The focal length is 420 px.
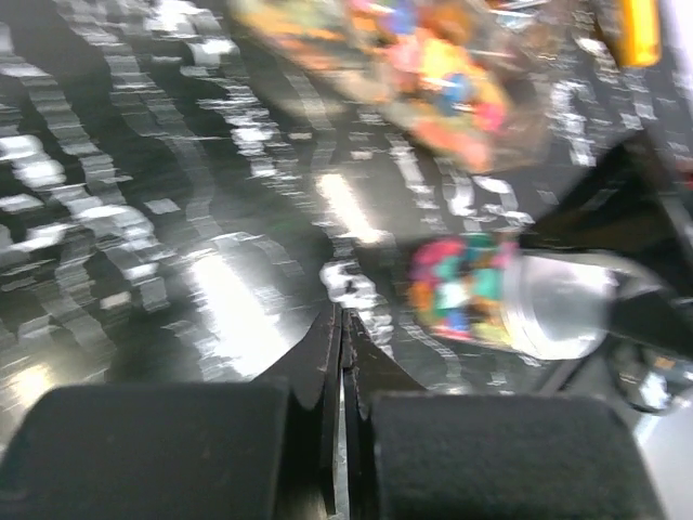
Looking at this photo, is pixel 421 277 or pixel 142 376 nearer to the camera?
pixel 142 376

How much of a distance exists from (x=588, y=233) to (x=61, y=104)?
281 millimetres

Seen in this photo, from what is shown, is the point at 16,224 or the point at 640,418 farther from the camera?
the point at 640,418

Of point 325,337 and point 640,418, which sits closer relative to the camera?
point 325,337

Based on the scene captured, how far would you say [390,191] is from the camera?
32.3 cm

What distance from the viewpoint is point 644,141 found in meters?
0.18

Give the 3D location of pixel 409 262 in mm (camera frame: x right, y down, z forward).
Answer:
(48, -1, 331)

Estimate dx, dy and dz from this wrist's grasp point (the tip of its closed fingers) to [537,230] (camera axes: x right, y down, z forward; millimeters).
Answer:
(106, -38, 83)

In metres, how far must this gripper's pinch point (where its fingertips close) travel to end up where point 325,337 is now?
0.04

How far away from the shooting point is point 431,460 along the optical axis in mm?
30

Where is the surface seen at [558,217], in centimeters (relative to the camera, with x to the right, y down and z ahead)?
(11.1, -2.5, 22.3)

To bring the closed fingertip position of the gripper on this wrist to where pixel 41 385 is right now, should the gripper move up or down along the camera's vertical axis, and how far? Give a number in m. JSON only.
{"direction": "down", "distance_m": 0.044}

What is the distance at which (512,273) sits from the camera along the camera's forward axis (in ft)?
0.81

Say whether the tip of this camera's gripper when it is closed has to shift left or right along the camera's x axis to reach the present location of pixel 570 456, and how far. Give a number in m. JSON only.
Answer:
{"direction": "right", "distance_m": 0.018}

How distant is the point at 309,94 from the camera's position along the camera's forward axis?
293 millimetres

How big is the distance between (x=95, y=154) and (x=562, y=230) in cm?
25.5

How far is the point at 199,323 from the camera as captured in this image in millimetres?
257

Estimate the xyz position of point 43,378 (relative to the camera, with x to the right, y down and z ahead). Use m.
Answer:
(-0.160, 0.060, 0.220)

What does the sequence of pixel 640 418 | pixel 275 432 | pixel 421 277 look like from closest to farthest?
pixel 275 432, pixel 421 277, pixel 640 418

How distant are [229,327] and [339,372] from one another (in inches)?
7.48

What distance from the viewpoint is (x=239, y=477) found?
2.9 centimetres

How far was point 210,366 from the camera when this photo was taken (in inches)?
10.22

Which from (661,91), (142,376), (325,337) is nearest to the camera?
(325,337)

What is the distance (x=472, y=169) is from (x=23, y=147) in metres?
0.31

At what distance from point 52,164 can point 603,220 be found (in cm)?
28.2

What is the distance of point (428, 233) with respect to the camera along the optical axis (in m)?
0.34

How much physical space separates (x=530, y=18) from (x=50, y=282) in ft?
1.39
